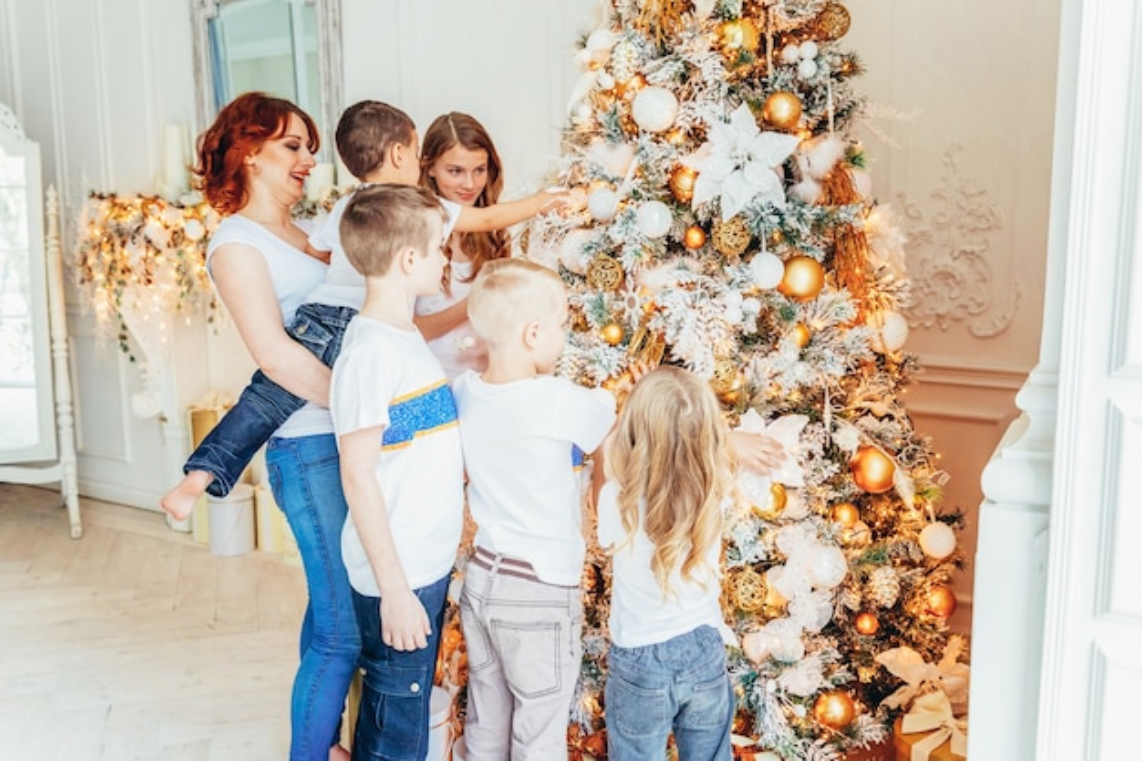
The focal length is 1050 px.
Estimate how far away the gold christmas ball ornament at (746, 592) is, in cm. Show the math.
Endpoints: (747, 567), (747, 612)
Real size ≈ 9.2 cm
Size in pixels = 612 - 567 = 45 px
Depth = focal length * real size / size in pixels = 1050 * 9.2 / 45 = 214.7 cm
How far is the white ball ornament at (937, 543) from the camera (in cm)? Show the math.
Endpoints: (918, 540), (956, 540)
Real size ≈ 8.3 cm
Size in pixels = 956 - 918 = 38 px
Depth = focal length * real size / size in pixels = 1050 * 8.3 / 38 = 229.3 cm
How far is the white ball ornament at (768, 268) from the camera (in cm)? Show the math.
Endpoints: (765, 251), (765, 290)
Real size ≈ 7.5 cm
Size in pixels = 290 - 251 = 39 px
Depth = focal length * real size / size in pixels = 1050 * 7.5 / 39 = 201.9 cm
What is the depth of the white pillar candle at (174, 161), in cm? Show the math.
Endpoints: (171, 123), (176, 199)
Real size ≈ 31.6 cm
Size in pixels = sqrt((176 - 171)^2 + (199 - 123)^2) = 76 px
Depth = focal length * real size / size in pixels = 1050 * 31.6 / 76 = 436.6 cm
